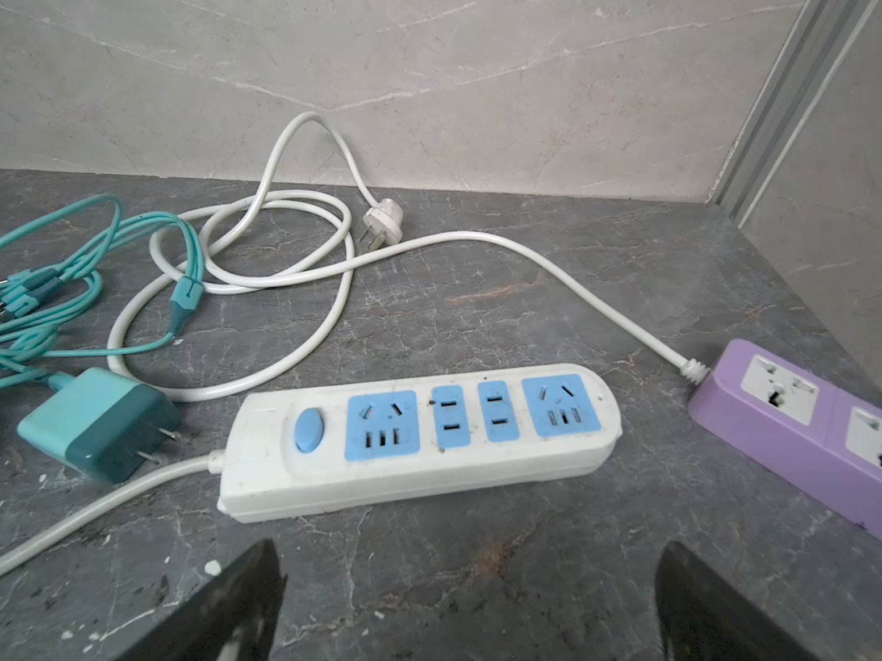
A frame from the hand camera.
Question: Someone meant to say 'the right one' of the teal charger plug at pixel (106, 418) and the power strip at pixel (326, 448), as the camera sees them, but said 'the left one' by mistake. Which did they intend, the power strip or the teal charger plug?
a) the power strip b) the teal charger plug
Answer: a

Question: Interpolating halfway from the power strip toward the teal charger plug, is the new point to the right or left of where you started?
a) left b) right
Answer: a

